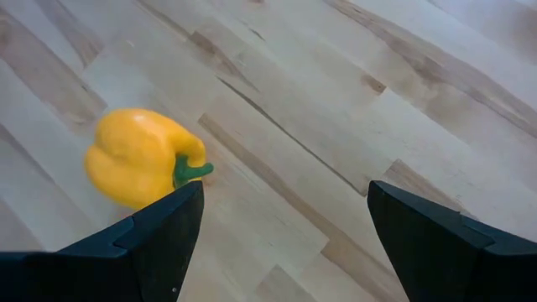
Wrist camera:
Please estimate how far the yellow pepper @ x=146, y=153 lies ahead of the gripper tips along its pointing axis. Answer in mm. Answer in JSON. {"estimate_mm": 69}
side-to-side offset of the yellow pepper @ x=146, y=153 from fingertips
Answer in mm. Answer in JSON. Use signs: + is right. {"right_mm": -88}
